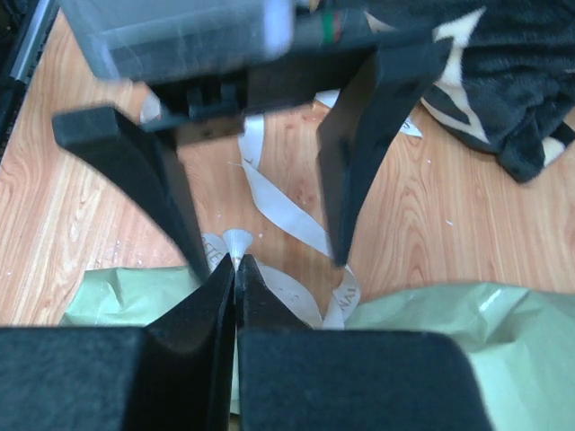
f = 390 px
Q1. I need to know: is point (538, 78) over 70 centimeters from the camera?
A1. No

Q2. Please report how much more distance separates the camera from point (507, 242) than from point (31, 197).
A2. Around 5.5 centimeters

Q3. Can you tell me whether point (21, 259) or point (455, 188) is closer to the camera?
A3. Point (21, 259)

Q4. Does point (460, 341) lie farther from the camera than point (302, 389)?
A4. Yes

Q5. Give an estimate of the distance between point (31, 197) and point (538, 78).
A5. Around 44.9 centimeters

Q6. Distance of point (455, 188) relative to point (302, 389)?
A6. Around 38.8 centimeters

